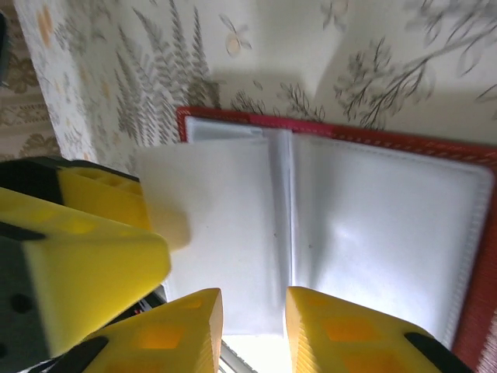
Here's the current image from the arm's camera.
(1) In which lateral direction, left or right, does the red card holder at pixel x=480, y=305 sit relative to the gripper? Tell me briefly.
Solution: Right, I think.
